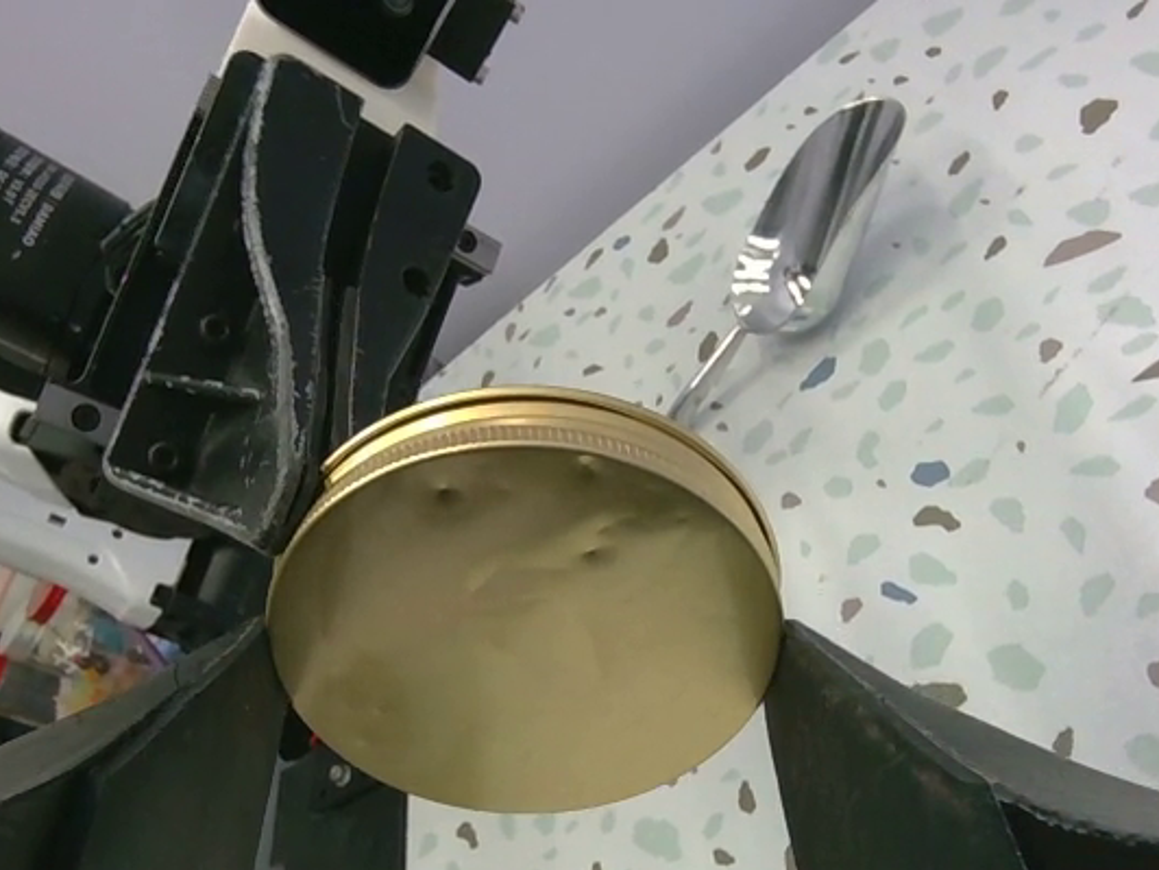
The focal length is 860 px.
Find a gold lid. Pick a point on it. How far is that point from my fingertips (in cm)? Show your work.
Where the fingertips would meet: pixel (525, 639), depth ≈ 14.9 cm
Gold lid: pixel (528, 611), depth ≈ 12.6 cm
Forward = object depth - fingertip depth = 12.6 - 14.9 = -2.3 cm
Right of the fingertips ≈ 0.1 cm
Down from the fingertips ≈ -0.7 cm
Total distance = √(forward² + right² + down²) = √((-2.3)² + 0.1² + (-0.7)²) = 2.4 cm
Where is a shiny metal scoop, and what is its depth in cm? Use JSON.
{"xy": [800, 249], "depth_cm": 40.4}
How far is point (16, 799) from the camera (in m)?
0.073
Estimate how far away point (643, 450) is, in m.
0.116
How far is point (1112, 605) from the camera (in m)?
0.282
